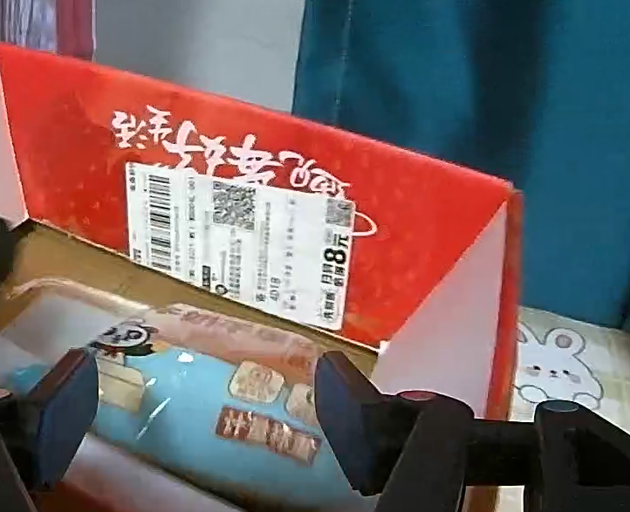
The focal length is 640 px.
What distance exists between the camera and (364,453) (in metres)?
0.100

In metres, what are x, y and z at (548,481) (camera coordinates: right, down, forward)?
(0.030, 0.028, 0.074)

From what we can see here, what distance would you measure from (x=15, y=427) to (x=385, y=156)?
24.3 centimetres

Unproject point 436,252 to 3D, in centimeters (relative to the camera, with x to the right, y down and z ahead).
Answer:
(6.0, -0.1, 32.0)

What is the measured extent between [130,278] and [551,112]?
28.4cm

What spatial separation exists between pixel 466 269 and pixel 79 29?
0.901 meters

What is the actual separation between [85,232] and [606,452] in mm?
351

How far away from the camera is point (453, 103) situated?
43.2cm

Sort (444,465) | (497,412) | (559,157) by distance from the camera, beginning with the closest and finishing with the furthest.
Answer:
(444,465), (497,412), (559,157)

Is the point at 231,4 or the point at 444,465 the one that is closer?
the point at 444,465

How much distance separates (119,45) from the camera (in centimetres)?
196.0

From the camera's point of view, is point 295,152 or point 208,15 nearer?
point 295,152

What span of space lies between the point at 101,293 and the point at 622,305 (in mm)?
370

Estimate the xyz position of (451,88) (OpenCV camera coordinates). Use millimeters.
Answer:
(95, -111, 426)

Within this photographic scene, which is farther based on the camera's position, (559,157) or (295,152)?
(559,157)

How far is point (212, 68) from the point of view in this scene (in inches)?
78.71

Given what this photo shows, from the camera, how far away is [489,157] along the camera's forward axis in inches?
17.31

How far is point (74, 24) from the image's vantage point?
3.147ft

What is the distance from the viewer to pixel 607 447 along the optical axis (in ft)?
0.269

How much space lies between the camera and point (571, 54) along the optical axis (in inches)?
14.60

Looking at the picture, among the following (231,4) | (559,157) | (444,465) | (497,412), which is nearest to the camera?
(444,465)

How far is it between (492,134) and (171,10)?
5.633 feet

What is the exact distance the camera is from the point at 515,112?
1.354 ft
